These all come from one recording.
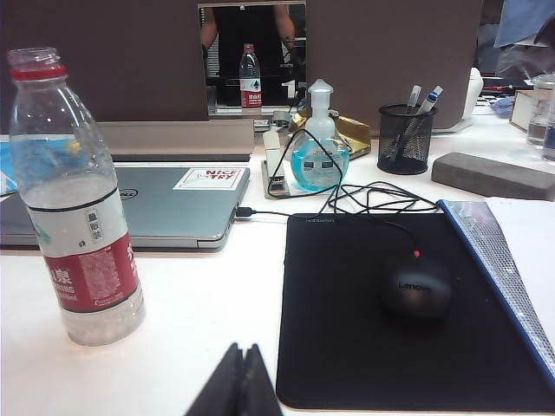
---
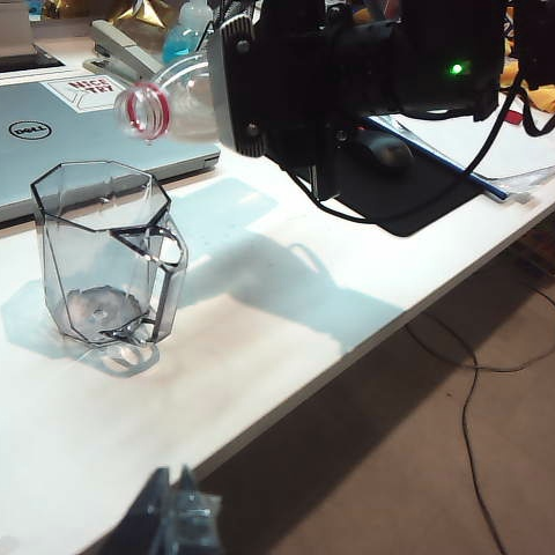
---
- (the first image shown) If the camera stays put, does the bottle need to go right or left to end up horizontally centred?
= right
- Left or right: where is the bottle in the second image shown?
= left
